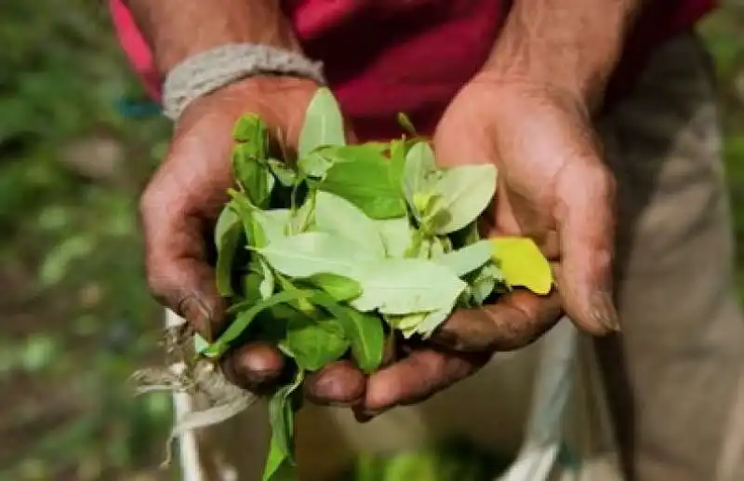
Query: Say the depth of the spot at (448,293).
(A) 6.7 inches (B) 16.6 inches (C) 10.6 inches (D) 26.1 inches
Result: (D)
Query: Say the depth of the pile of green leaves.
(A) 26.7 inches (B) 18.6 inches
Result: (A)
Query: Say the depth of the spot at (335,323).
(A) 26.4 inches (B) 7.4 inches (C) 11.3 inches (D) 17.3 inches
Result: (A)
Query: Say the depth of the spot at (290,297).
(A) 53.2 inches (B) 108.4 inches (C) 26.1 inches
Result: (C)
